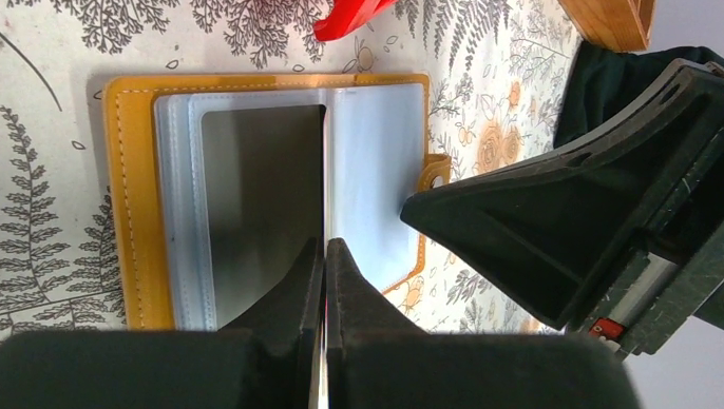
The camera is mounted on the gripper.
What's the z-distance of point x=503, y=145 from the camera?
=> 336 mm from the camera.
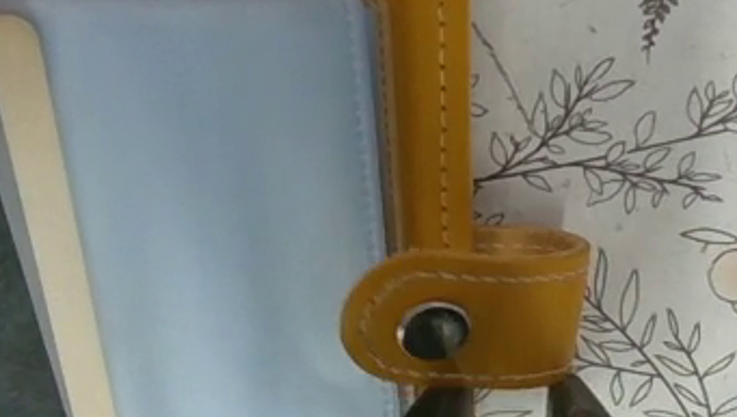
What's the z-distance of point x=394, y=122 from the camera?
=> 134 mm from the camera.
